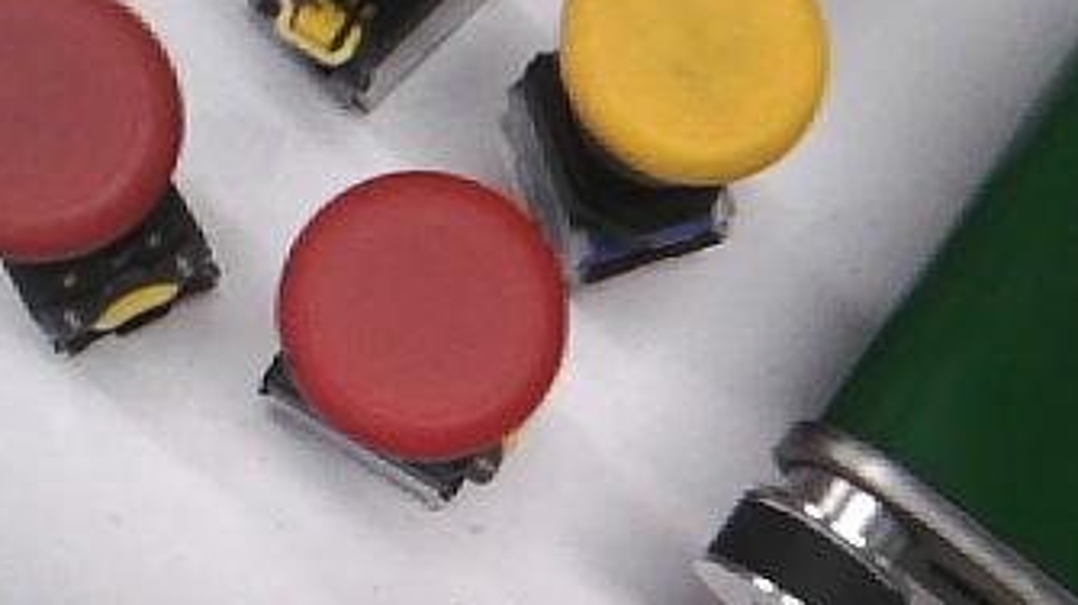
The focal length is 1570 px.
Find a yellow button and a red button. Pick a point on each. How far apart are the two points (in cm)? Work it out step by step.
Yellow button: at (693, 27), depth ≈ 22.0 cm
Red button: at (20, 98), depth ≈ 20.1 cm
Gap in the image plane ≈ 8.8 cm
Depth gap = 22.0 - 20.1 = 1.9 cm
Straight-line distance = sqrt(gap in the image plane^2 + depth gap^2) = sqrt(8.8^2 + 1.9^2) = 9.0 cm
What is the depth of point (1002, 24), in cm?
30.5
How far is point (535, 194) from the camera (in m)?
0.281
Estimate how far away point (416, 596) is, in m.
0.276
